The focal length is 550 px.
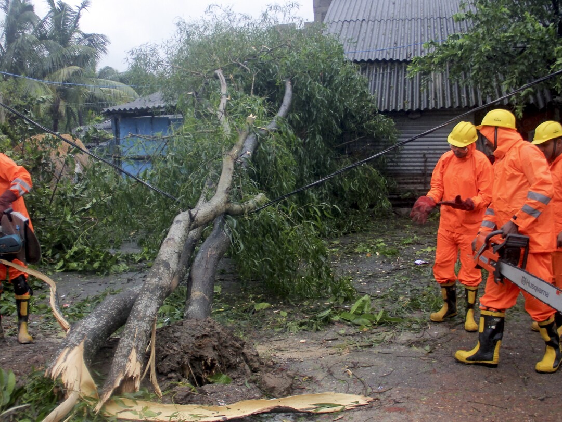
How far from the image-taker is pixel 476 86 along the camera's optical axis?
981cm

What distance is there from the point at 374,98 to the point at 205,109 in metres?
4.93

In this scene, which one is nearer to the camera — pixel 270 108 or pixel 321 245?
pixel 321 245

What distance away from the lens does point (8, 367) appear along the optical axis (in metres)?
3.83

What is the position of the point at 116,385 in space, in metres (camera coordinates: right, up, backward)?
(-0.91, -0.96, -3.01)

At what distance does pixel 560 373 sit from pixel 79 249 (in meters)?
5.84

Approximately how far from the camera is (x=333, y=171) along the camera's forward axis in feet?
31.5

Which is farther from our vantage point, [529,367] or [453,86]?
[453,86]

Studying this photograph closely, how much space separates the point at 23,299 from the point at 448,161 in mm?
3868

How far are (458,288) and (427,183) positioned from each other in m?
5.65

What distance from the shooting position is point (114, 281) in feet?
22.1

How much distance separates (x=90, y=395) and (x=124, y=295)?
111cm

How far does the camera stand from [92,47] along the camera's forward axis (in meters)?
23.8

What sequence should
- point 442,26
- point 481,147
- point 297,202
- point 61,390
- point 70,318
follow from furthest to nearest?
1. point 442,26
2. point 481,147
3. point 297,202
4. point 70,318
5. point 61,390

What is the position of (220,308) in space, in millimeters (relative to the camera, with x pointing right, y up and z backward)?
(-602, -961, -5447)

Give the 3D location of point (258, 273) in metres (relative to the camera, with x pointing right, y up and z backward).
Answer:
(-0.24, -0.65, -5.72)

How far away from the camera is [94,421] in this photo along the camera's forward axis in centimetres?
281

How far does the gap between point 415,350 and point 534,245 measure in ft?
3.85

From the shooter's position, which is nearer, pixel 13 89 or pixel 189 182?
pixel 189 182

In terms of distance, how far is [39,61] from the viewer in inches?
882

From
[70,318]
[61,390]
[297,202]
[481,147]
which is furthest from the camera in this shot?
[481,147]

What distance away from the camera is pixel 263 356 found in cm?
408

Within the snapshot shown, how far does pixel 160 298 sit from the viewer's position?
3.67 meters
